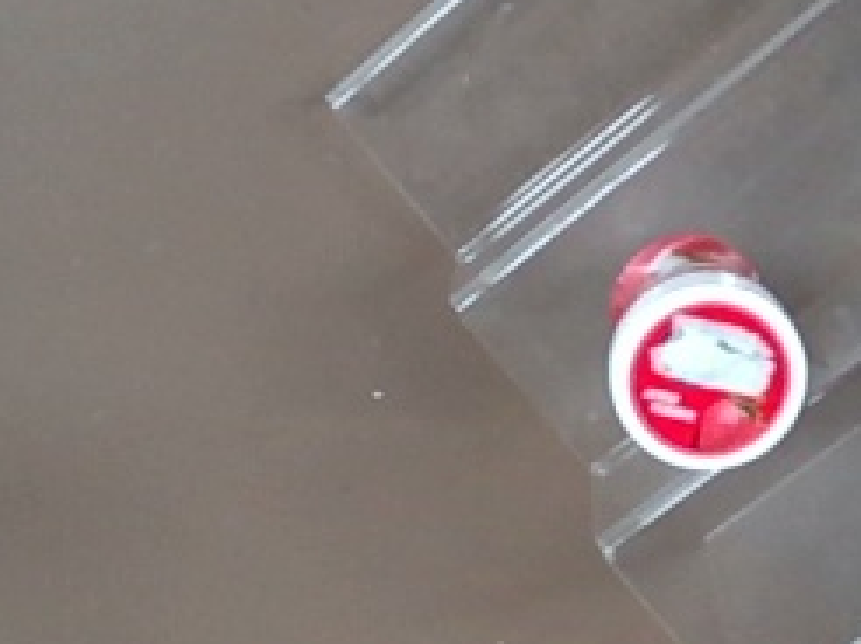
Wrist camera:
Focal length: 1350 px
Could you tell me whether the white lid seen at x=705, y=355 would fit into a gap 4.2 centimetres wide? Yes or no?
No.
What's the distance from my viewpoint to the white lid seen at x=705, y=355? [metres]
Roughly 0.373 metres.
